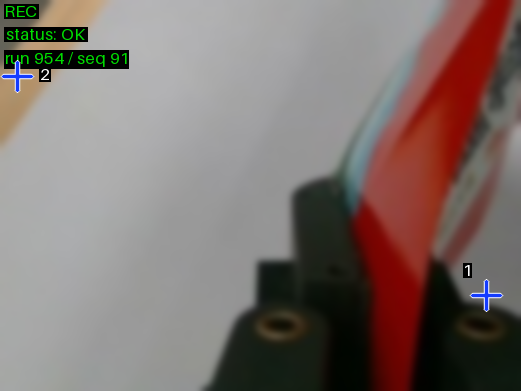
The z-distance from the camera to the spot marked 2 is 50.6 cm.
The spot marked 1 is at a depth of 27.6 cm.
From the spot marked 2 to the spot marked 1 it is 41.0 cm.
